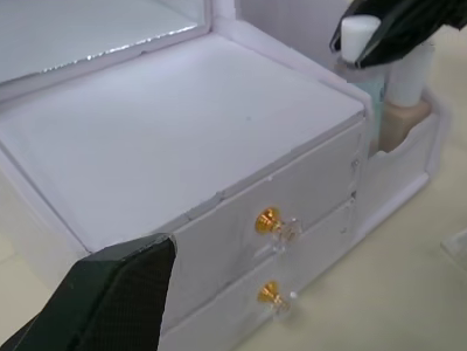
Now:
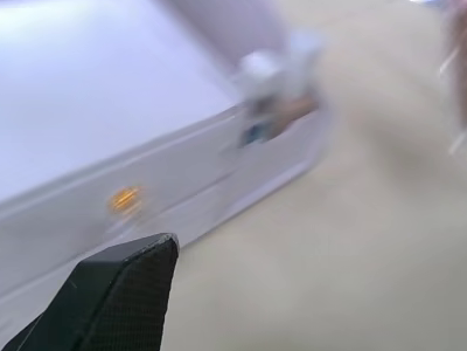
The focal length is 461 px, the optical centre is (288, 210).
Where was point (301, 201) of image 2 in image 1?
[432, 212]
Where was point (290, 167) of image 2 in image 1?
[413, 179]
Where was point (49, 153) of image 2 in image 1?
[196, 179]
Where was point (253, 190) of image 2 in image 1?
[381, 206]
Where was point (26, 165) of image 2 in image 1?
[177, 192]
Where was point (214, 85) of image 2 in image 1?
[334, 96]
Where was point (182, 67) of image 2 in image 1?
[300, 86]
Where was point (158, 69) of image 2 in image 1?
[277, 92]
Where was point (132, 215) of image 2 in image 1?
[276, 237]
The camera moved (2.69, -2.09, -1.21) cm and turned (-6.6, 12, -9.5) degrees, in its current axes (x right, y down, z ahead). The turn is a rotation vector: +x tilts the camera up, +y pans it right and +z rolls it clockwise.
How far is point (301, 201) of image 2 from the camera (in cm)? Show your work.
In image 1: (432, 212)
Lens distortion: small
With the camera's turn undone = (432, 212) rotated by (6.6, -12, 9.5) degrees = (334, 175)
Parallax in x = 334 − 301 = 33 px
Pixels from centre = 334 − 288 = 46 px
Depth = (focal length × move right − pixels from centre × move ahead) ÷ parallax = (461 × 2.69 − 46 × (-1.21)) ÷ 33 = (1240.09 − (-55.66)) ÷ 33 = 1295.75 ÷ 33 = 39.3 cm
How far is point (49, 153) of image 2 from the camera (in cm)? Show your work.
In image 1: (196, 179)
Lens distortion: small
With the camera's turn undone = (196, 179) rotated by (6.6, -12, 9.5) degrees = (99, 97)
Parallax in y = 97 − 153 = -56 px
Pixels from centre = 97 − 210 = -113 px
Depth = (focal length × move down − pixels from centre × move ahead) ÷ parallax = (461 × (-2.09) − (-113) × (-1.21)) ÷ (-56) = (-963.49 − 136.73) ÷ (-56) = -1100.22 ÷ (-56) = 19.6 cm
